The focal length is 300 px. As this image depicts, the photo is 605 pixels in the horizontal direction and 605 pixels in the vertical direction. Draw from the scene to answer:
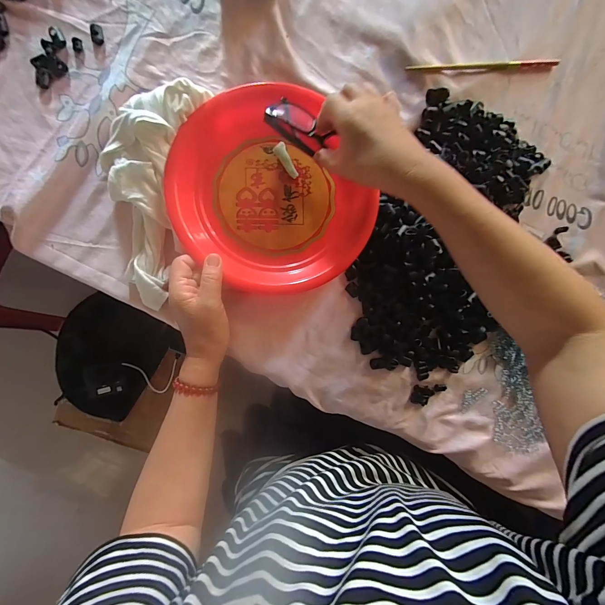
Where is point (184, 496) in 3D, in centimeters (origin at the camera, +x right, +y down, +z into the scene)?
(-13.3, 22.0, 34.2)

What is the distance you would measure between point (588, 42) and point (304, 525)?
70.5cm

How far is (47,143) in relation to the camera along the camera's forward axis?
38.0 cm

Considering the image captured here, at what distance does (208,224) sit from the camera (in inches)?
15.09

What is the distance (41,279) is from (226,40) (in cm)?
57.0

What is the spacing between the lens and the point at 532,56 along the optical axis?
41.5 cm

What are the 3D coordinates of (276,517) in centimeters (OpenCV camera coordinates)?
(-2.2, 18.8, 26.4)

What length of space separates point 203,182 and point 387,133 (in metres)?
0.23

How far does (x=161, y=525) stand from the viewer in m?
0.33

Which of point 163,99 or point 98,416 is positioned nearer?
point 163,99

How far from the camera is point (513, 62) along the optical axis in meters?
0.41

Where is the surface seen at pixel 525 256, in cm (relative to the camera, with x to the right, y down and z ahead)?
(19.2, -4.0, 26.0)

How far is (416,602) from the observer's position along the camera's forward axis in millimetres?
183

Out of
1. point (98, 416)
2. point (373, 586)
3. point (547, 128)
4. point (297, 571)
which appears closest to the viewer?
point (373, 586)

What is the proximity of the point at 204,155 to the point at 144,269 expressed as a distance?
6.39 inches

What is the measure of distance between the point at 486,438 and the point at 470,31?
56.5 centimetres

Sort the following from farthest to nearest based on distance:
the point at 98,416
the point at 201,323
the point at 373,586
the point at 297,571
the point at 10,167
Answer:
the point at 98,416 → the point at 10,167 → the point at 201,323 → the point at 297,571 → the point at 373,586

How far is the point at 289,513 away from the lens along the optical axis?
0.887 ft

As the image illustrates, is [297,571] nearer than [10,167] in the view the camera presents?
Yes

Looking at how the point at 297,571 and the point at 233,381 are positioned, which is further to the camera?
the point at 233,381

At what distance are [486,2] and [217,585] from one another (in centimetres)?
71.5

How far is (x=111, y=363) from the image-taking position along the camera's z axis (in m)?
0.65

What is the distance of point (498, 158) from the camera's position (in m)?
0.40
